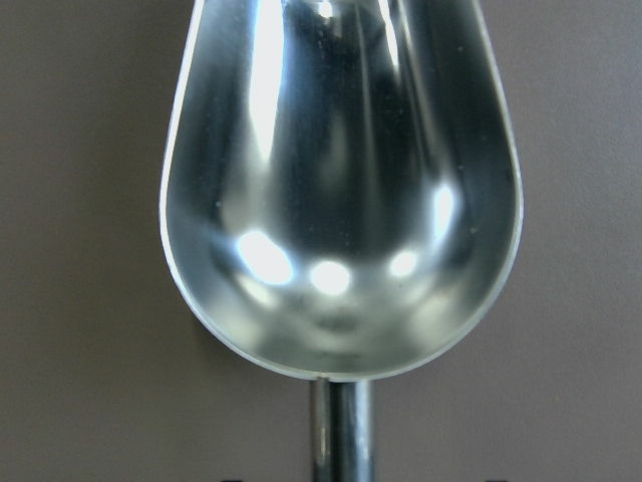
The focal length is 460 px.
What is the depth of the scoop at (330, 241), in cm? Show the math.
Real size ≈ 11.0 cm
Edges: (163, 241), (518, 241)
Size in the image = 518 - 163 = 355 px
Distance = focal length · real size / size in the image = 460 · 11.0 / 355 = 14.3 cm
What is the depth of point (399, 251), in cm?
15.1
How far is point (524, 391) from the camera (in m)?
0.172
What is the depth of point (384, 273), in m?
0.151
